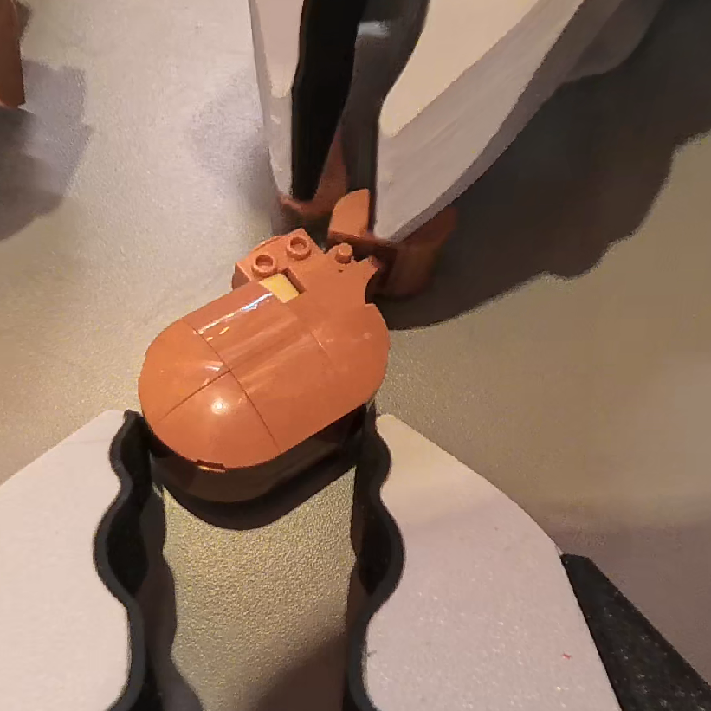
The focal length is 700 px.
which one closer to camera, the surface at <38, 274> or the surface at <496, 617>?
Options: the surface at <38, 274> | the surface at <496, 617>
Answer: the surface at <496, 617>
Estimate the distance from the camera to the surface at <148, 420>.
Options: 3.5cm | 11.5cm | 6.4cm
Answer: 11.5cm
What is the depth value of the surface at <297, 553>?
Options: 7.0cm | 13.9cm
Answer: 13.9cm
